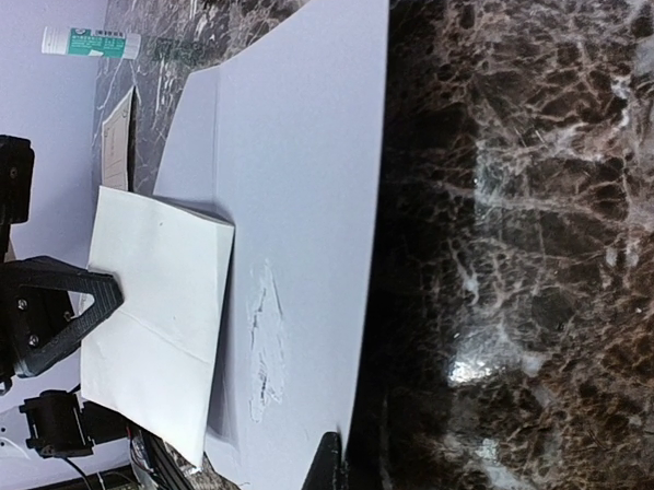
Query: Which of the small glue stick at (81, 42) or the envelope at (147, 359) leaves more empty space between itself and the top of the image?
Result: the envelope
Query: To drag a selection box from the center of the small glue stick at (81, 42) to the center of the envelope at (147, 359) in top-origin pixel coordinates, would the y displacement be positive or negative?
Result: positive
